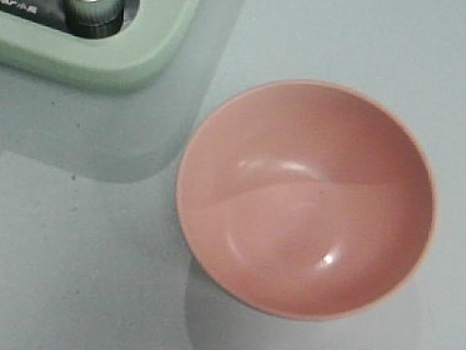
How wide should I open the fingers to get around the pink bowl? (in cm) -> About 13 centimetres, judging by the image.
